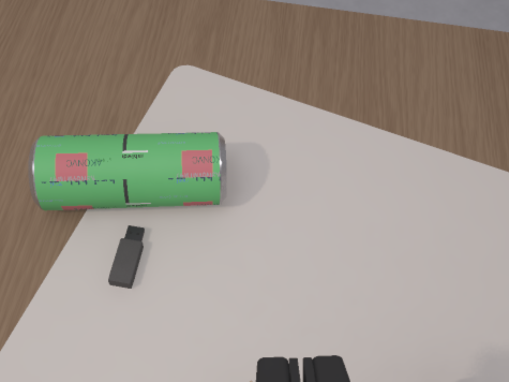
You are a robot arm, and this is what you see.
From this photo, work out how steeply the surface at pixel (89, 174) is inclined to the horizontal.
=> 36 degrees
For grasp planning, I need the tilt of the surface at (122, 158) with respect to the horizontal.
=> 14 degrees
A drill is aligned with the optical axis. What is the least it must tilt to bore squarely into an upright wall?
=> 59 degrees
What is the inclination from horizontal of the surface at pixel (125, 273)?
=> 1 degree
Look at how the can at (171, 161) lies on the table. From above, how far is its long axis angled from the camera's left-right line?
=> 5 degrees
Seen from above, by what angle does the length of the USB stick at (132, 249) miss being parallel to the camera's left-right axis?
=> 81 degrees
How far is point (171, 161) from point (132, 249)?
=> 7cm
